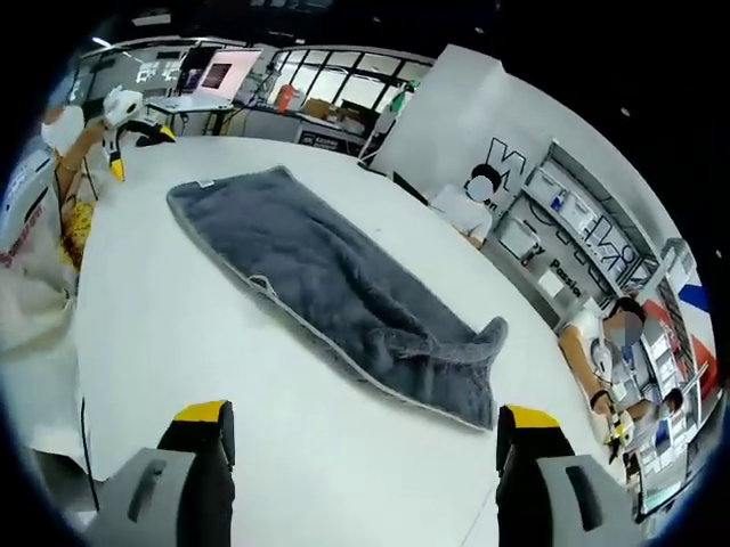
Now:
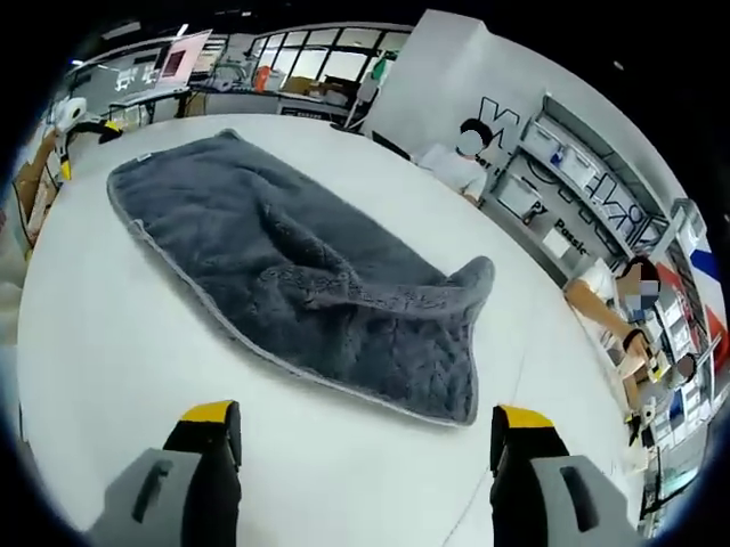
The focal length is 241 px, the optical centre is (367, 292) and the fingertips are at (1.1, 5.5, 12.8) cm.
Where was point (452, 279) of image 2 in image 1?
[481, 337]
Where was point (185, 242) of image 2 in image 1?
[294, 295]
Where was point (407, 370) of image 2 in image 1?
[457, 397]
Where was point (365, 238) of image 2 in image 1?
[422, 301]
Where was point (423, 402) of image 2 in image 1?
[467, 417]
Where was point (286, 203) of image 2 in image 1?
[365, 267]
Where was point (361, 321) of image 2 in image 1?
[430, 366]
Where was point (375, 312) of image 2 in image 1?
[438, 360]
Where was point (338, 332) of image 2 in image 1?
[420, 373]
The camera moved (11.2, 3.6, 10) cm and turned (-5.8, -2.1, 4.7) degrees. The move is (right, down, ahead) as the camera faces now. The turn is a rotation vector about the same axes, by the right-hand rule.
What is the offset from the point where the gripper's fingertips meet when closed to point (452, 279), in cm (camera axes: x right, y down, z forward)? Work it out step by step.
In image 1: (481, 337)
Lens distortion: too large to triangulate
Depth ~ 26.3 cm
Right of the camera ~ 9.8 cm
Down from the camera ~ -1.4 cm
From the fingertips = (right, down, depth) - fingertips = (9.8, -1.4, 26.3) - (1.1, 5.5, 12.8) = (8.7, -6.9, 13.5) cm
Is that point where the fingertips would close? no
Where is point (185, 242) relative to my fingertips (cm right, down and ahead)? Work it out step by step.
In image 1: (294, 295)
Lens distortion: too large to triangulate
Depth ~ 19.5 cm
Right of the camera ~ -19.0 cm
Down from the camera ~ -5.3 cm
From the fingertips = (right, down, depth) - fingertips = (-19.0, -5.3, 19.5) - (1.1, 5.5, 12.8) = (-20.1, -10.8, 6.7) cm
Is that point where the fingertips would close? no
